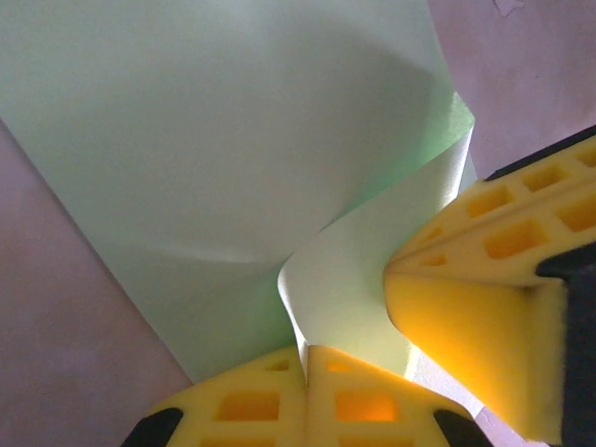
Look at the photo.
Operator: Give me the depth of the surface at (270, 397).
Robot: The distance between the lens and the surface at (270, 397) is 2.8 inches.
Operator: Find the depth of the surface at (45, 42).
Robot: From where the picture was taken, the surface at (45, 42) is about 2.5 inches away.
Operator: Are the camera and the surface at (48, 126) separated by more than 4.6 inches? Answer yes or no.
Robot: No.
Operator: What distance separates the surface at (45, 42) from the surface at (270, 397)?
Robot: The surface at (270, 397) lies at a distance from the surface at (45, 42) of about 2.7 inches.
